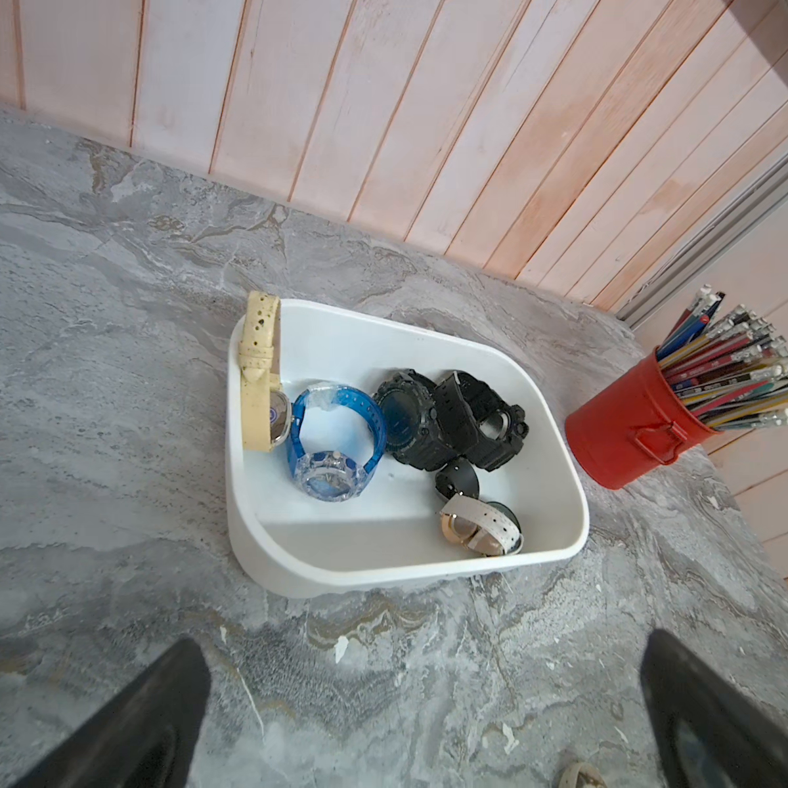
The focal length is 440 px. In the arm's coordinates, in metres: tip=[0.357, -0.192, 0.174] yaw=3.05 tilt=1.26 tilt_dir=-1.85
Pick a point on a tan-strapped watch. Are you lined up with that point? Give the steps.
Tan-strapped watch: pixel (266, 406)
Spot straight below the gripper: (244, 745)
Offset right in the image ≈ -0.037 m (measured in the arm's xy plane; from this camera angle, the point appears right of the landing spot)
Offset up in the image ≈ 0.125 m
Image right, in the arm's axes = (cos(yaw), sin(yaw)) = (cos(3.05), sin(3.05)) = (-0.996, 0.091)
Image up, in the arm's axes = (-sin(yaw), cos(yaw)) = (-0.091, -0.996)
Move = offset right × image right + offset up × image up = -0.037 × (-0.996, 0.091) + 0.125 × (-0.091, -0.996) = (0.025, -0.128) m
Goal = tip + move = (0.357, -0.192) + (0.025, -0.128) = (0.382, -0.320) m
Distance to move = √(0.025² + (-0.128)²) = 0.130 m
Lined up (within 0.02 m)? 0.130 ≥ 0.02, so no
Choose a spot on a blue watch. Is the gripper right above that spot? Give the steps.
Blue watch: pixel (327, 474)
Spot straight below the gripper: (244, 745)
Offset right in the image ≈ 0.007 m
Offset up in the image ≈ 0.116 m
Image right, in the arm's axes = (cos(yaw), sin(yaw)) = (cos(3.05), sin(3.05)) = (-0.996, 0.091)
Image up, in the arm's axes = (-sin(yaw), cos(yaw)) = (-0.091, -0.996)
Move = offset right × image right + offset up × image up = 0.007 × (-0.996, 0.091) + 0.116 × (-0.091, -0.996) = (-0.018, -0.115) m
Goal = tip + move = (0.357, -0.192) + (-0.018, -0.115) = (0.339, -0.307) m
Distance to move = √((-0.018)² + (-0.115)²) = 0.116 m
Lined up (within 0.02 m)? 0.116 ≥ 0.02, so no
